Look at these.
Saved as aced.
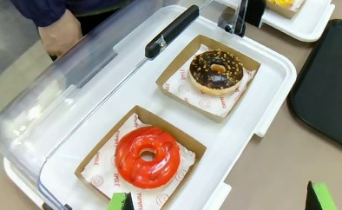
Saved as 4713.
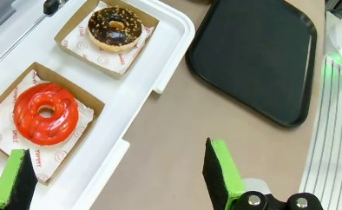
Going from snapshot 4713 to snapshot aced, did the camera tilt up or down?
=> up
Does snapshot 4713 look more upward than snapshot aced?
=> no
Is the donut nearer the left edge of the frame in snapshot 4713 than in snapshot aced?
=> yes
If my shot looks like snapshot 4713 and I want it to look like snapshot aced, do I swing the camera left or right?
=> left
